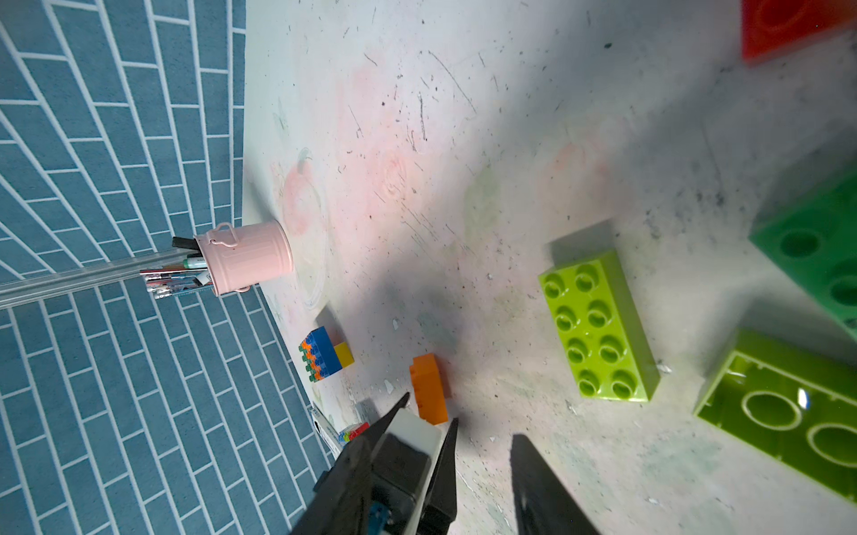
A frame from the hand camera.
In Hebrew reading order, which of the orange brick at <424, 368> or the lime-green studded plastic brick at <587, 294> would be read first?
the lime-green studded plastic brick

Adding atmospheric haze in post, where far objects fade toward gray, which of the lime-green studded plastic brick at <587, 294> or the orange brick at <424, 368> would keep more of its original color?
the lime-green studded plastic brick

